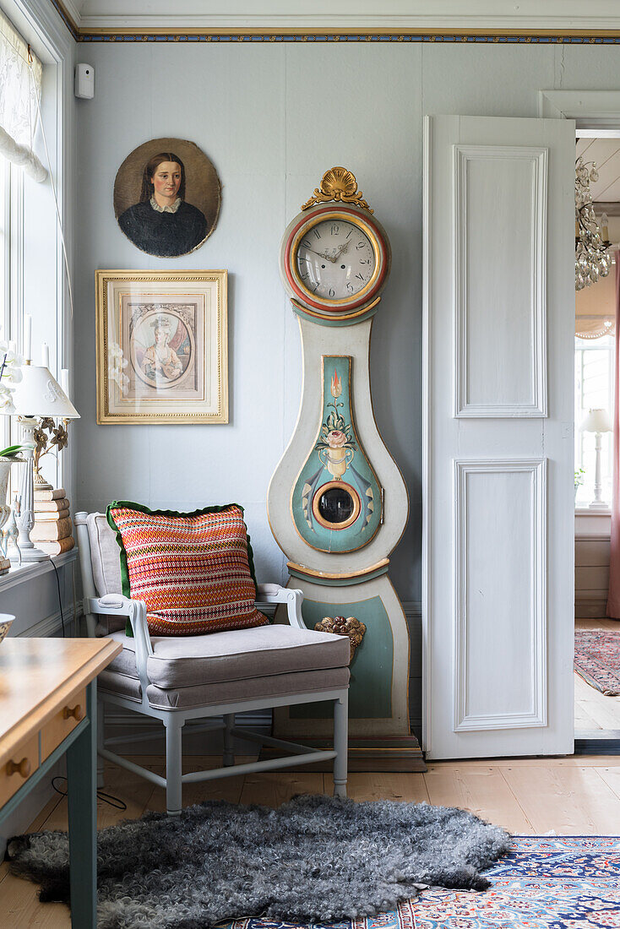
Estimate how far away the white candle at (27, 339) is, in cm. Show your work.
Edge pixels: (27, 313), (27, 365)
Real span ≈ 15.8 cm
Span in pixels = 365 - 313 = 52 px
Focal length ≈ 780 px
Distance from the camera = focal length * real span / span in pixels = 780 * 15.8 / 52 = 237.0 cm
